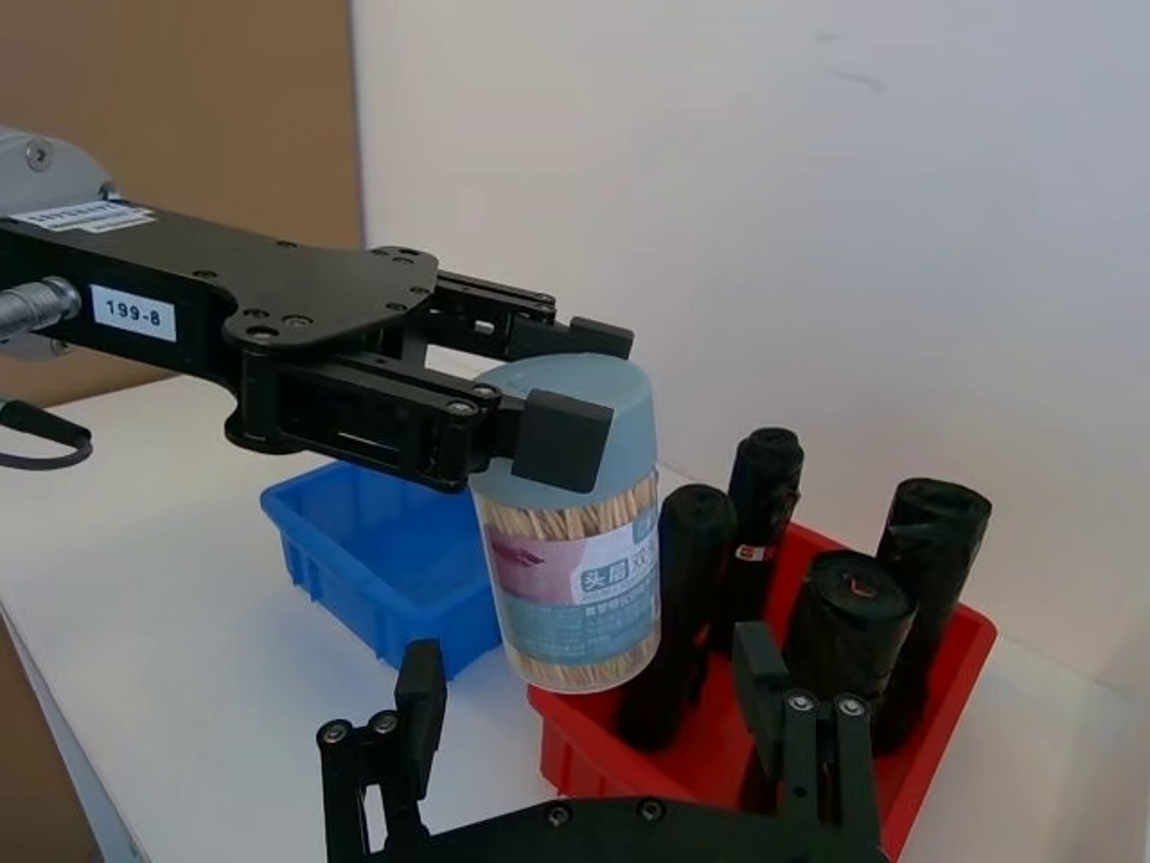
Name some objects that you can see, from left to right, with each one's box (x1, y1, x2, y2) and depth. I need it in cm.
blue plastic basket: [261, 464, 500, 676], 53.5 cm
red plastic basket: [528, 525, 997, 861], 33.3 cm
black plastic roll: [616, 485, 737, 752], 33.1 cm
black plastic roll: [710, 428, 803, 656], 40.6 cm
black plastic roll: [783, 550, 915, 716], 28.6 cm
black plastic roll: [875, 478, 992, 752], 35.6 cm

